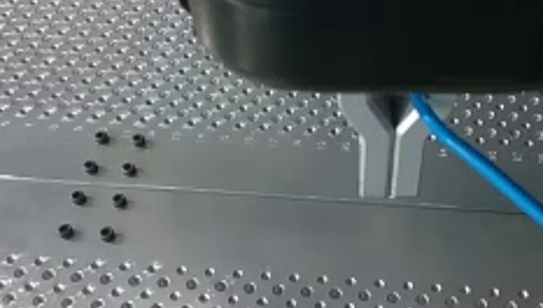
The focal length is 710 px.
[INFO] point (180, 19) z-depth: 27.0 inches.
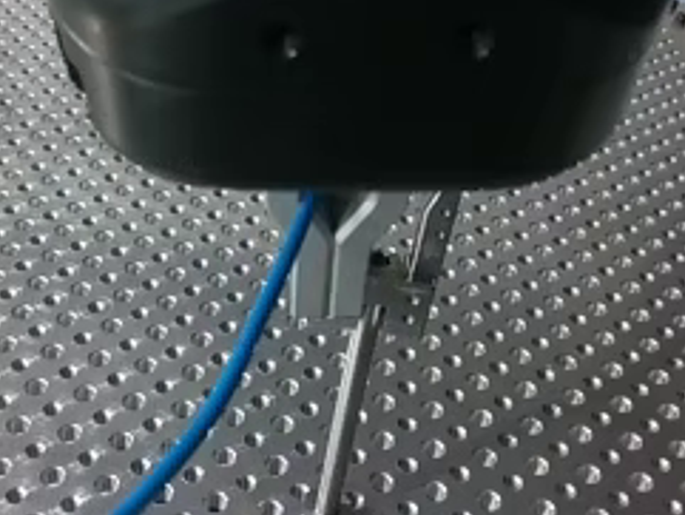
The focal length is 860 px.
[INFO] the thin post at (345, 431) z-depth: 10.9 inches.
